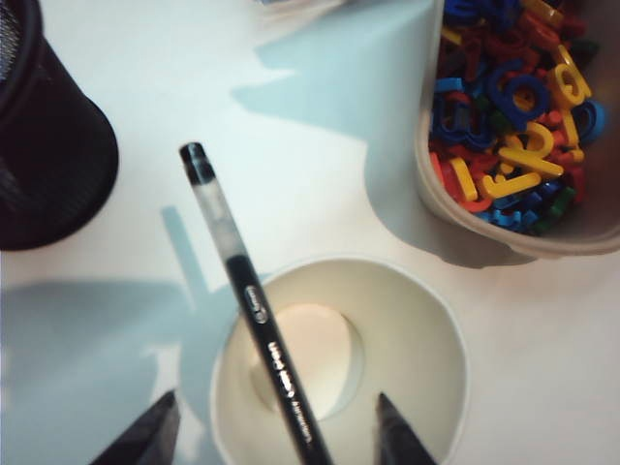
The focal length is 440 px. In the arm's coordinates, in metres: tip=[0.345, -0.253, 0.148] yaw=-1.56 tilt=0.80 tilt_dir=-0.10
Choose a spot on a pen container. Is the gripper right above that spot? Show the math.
Pen container: at (59, 152)
Where the gripper would land: (273, 403)
Gap right in the image ≈ -0.083 m
Gap up in the image ≈ 0.083 m
Image right, in the arm's axes = (cos(yaw), sin(yaw)) = (cos(-1.56), sin(-1.56)) = (0.011, -1.000)
Image up, in the arm's axes = (-sin(yaw), cos(yaw)) = (1.000, 0.011)
Move = gap right * image right + gap up * image up = -0.083 * (0.011, -1.000) + 0.083 * (1.000, 0.011) = (0.082, 0.084) m
Goal = tip + move = (0.345, -0.253) + (0.082, 0.084) = (0.427, -0.169) m
Length of the move = sqrt(0.082^2 + 0.084^2) = 0.117 m
Lined up (within 0.02 m)? 0.117 >= 0.02, so no
